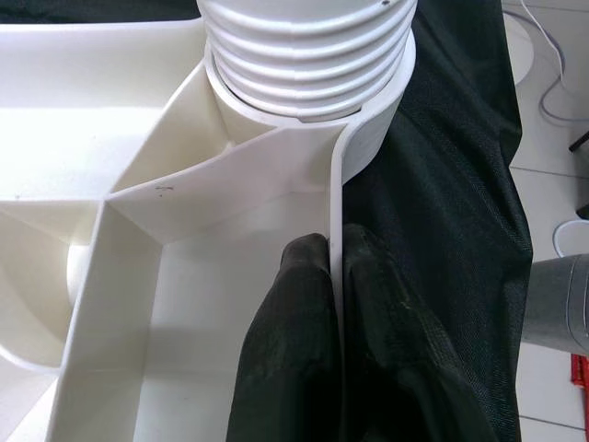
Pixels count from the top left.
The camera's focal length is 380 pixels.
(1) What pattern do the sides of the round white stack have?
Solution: Horizontal ridges
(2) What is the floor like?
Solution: The floor is covered in pale tiles.
(3) I'd like the distance from the camera to pixel (x=34, y=242).
Solution: About 11.9cm.
(4) closest to cam between pixel (x=155, y=404) and pixel (x=264, y=74)?
Solution: It's pixel (x=264, y=74).
(5) Tell me the distance between the camera and the point at (x=309, y=55).
Solution: The point at (x=309, y=55) sits about 7.8cm away.
(6) Give me the depth of pixel (x=471, y=249).
Solution: I'd estimate 12.8cm.
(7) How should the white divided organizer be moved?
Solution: Keep it level and upright
